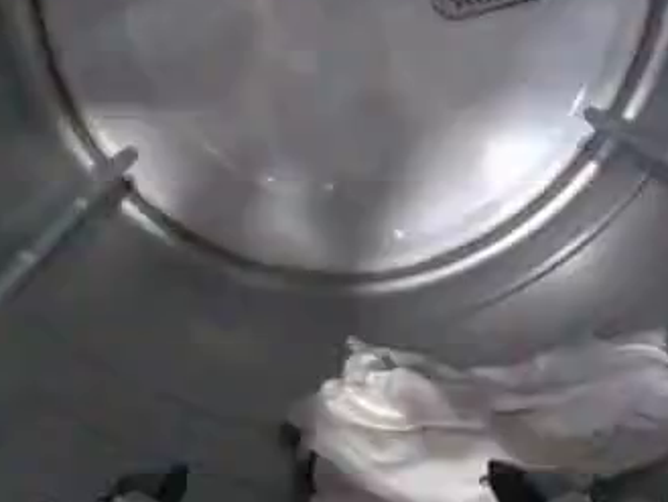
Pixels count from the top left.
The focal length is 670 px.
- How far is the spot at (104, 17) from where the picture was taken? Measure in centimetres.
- 64.9 centimetres
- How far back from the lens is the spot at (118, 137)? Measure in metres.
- 0.675 metres
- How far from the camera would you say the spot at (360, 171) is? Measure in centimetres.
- 71.2 centimetres
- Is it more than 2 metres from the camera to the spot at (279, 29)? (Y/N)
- N
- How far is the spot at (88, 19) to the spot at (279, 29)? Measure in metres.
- 0.186 metres
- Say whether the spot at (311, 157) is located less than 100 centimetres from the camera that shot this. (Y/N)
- Y
